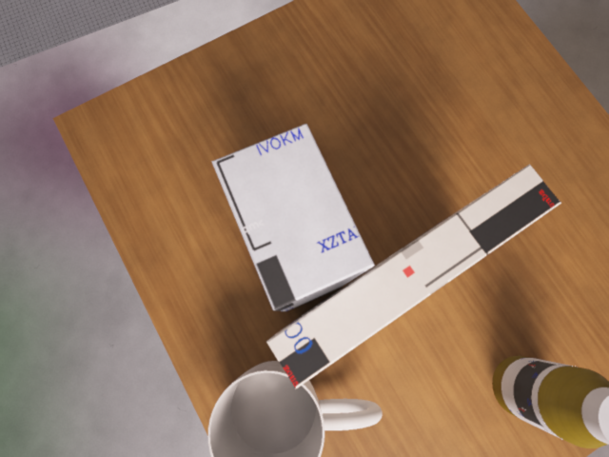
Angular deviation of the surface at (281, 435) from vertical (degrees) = 90°
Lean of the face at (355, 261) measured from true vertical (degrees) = 90°
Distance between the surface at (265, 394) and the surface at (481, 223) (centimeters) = 20.5 cm
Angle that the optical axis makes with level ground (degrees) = 78°
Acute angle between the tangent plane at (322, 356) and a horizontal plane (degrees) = 0°
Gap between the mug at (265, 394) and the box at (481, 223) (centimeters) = 0.5 cm
